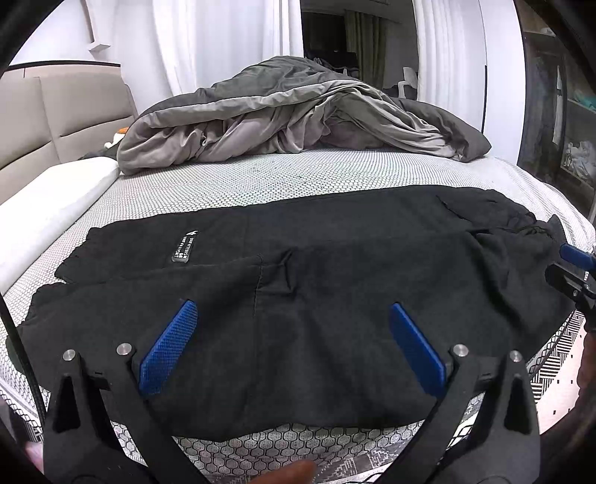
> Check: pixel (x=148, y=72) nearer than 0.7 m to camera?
no
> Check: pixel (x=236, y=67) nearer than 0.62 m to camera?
no
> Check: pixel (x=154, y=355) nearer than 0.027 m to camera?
no
